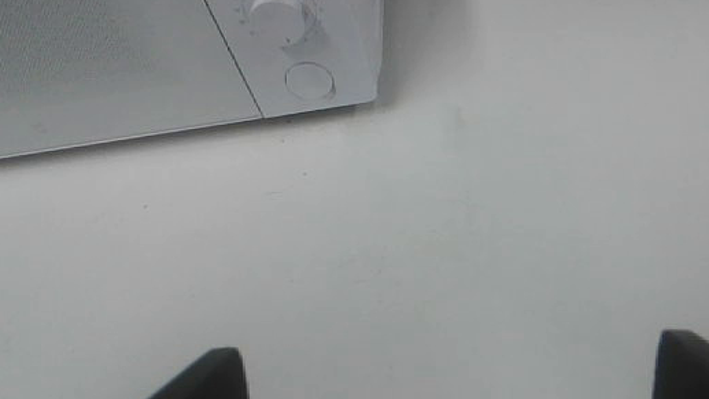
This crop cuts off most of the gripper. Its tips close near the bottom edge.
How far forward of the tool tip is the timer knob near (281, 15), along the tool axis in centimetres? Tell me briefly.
36.0 cm in the pointing direction.
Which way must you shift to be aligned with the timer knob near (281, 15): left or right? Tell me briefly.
Confirmed: left.
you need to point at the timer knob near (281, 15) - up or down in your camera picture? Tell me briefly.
Camera frame says up.
